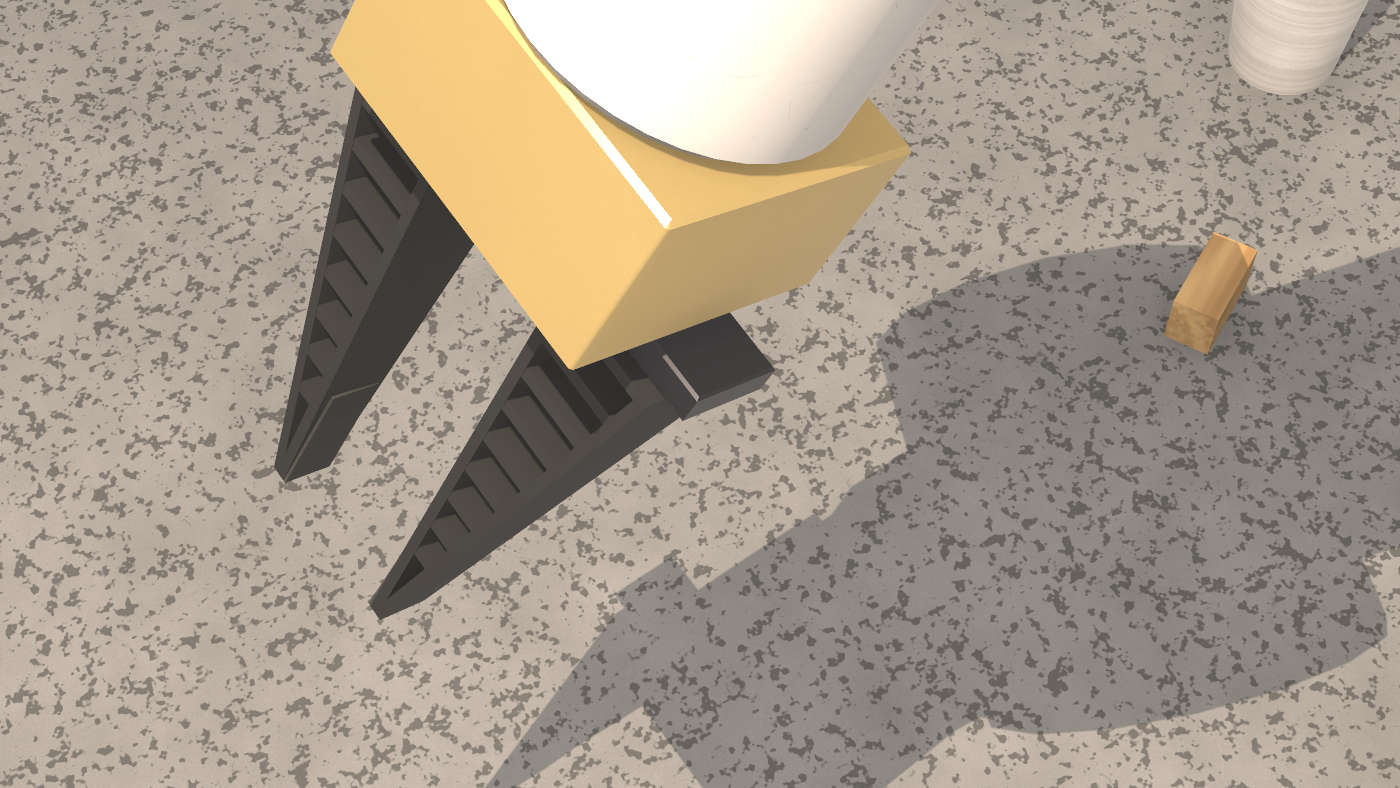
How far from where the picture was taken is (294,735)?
76.3cm

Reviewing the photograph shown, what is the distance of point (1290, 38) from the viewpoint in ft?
2.93

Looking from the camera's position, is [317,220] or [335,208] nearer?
[335,208]

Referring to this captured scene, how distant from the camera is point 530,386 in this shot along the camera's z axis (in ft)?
1.13

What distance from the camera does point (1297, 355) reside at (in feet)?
2.78

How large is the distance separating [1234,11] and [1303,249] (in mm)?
113

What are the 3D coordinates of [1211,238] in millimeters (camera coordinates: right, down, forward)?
(206, -63, 853)

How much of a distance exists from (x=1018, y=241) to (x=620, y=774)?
0.942 feet

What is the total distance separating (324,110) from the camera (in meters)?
0.93

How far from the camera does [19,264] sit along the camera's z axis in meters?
0.88

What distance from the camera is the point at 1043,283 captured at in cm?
87.1

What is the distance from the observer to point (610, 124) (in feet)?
0.97

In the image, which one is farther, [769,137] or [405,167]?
[405,167]

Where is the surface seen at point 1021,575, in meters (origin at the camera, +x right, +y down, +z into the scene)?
(0.121, 0.068, 0.795)

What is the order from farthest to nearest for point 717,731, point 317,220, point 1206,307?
point 317,220 > point 1206,307 > point 717,731

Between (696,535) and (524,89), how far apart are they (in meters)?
0.52
